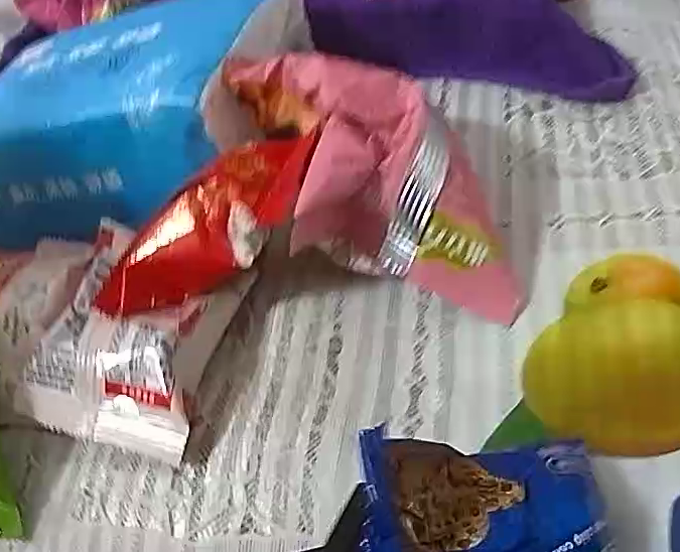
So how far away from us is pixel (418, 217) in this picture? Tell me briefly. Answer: The depth of pixel (418, 217) is 15.8 centimetres.
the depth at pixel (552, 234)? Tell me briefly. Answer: In camera coordinates, pixel (552, 234) has a depth of 17.9 centimetres.
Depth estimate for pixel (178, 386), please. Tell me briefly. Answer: The distance from the camera to pixel (178, 386) is 16.2 centimetres.
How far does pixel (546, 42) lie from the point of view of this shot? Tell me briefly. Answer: Judging by eye, pixel (546, 42) is 21.5 centimetres from the camera.
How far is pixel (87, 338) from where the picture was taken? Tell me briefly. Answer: The camera sees pixel (87, 338) at a depth of 17.1 centimetres.
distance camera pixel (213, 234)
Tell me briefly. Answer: The range from the camera to pixel (213, 234) is 16.1 centimetres.
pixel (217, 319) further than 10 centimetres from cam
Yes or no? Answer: Yes.
